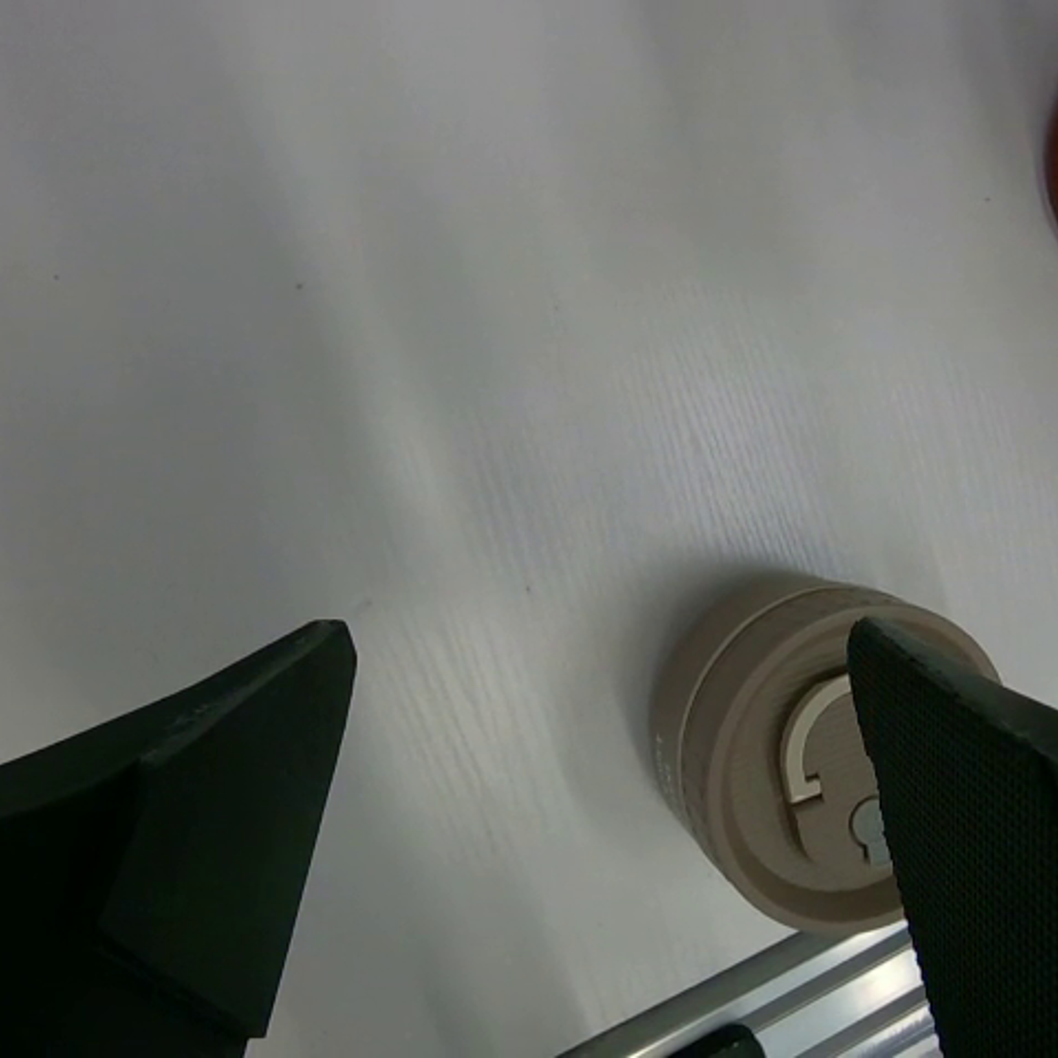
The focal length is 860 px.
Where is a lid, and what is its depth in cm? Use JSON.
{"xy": [763, 770], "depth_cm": 27.7}
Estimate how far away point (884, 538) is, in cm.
34.9
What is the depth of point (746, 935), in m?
0.350
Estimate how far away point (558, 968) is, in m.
0.328
